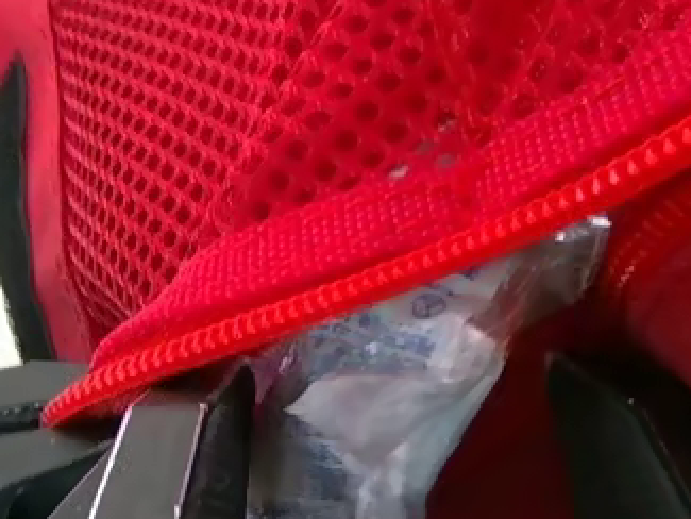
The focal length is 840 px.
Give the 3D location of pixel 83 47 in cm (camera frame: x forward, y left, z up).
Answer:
(15.8, 4.9, 4.0)

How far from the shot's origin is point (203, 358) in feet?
0.268

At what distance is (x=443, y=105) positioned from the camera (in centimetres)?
9.0

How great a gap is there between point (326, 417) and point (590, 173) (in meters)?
0.037

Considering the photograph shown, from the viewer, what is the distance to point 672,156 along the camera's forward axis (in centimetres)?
6.5

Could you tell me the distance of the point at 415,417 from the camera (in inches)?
3.27

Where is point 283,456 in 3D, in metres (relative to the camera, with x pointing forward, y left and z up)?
(0.091, 0.007, -0.022)

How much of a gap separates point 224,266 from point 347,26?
1.28 inches

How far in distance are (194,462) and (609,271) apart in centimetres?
4.1

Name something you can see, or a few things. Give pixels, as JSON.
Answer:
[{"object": "clear plastic packet", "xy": [368, 464]}]

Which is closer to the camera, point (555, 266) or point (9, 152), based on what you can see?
point (555, 266)

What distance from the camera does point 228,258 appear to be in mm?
87

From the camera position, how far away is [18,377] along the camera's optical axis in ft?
0.315

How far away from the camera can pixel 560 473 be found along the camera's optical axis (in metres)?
0.085

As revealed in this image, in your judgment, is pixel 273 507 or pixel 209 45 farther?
pixel 209 45

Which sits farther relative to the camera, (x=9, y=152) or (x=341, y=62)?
(x=9, y=152)

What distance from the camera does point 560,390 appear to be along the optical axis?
3.09 inches
